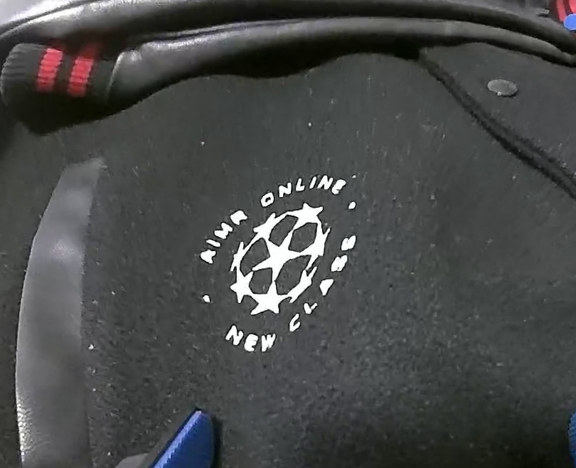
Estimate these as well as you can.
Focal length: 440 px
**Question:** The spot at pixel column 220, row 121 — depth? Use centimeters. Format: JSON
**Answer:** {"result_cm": 17.2}

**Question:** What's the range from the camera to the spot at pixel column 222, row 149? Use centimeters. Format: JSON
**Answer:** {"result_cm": 16.1}

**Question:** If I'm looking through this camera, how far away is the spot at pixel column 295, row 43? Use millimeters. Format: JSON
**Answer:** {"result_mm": 203}

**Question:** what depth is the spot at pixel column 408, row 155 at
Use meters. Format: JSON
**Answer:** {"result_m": 0.141}

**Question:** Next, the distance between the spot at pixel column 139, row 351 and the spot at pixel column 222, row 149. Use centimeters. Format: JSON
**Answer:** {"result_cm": 7.9}

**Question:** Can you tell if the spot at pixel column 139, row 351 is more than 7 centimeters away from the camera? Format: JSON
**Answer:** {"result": true}

